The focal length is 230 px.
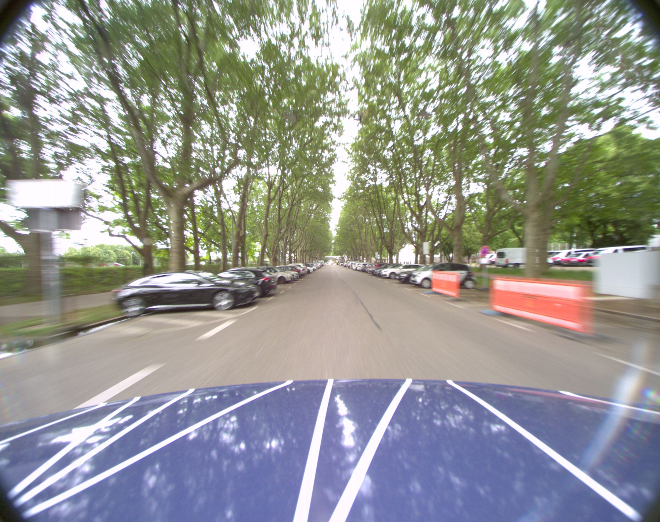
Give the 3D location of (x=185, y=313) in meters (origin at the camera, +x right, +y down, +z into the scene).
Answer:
(-5.53, 1.90, 8.80)

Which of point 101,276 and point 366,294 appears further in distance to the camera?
point 101,276

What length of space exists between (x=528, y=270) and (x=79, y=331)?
59.6 feet

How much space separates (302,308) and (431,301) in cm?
535

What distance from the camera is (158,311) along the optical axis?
8.05 metres

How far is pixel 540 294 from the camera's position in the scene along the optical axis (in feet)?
17.1

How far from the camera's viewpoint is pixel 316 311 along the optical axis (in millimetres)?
7958

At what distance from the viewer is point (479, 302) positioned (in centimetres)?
956

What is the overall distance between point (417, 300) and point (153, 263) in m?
20.7

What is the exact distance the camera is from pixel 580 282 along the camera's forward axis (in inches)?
592

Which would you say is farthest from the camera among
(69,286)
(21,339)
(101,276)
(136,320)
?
(101,276)

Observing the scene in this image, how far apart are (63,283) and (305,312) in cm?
1938

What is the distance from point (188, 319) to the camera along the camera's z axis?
7740 mm

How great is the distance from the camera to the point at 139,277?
21870 mm

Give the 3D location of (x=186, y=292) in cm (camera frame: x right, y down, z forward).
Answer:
(-499, 100, 800)

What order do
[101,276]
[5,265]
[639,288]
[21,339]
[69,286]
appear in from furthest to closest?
1. [101,276]
2. [69,286]
3. [5,265]
4. [639,288]
5. [21,339]

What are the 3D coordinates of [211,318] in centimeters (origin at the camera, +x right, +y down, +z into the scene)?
(-401, 182, 774)

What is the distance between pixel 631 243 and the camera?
2956 centimetres

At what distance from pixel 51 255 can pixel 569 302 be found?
21.1 m

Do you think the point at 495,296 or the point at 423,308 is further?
the point at 423,308

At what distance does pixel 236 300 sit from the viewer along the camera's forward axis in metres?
8.05

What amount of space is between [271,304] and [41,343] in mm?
6151

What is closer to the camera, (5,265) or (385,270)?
(5,265)
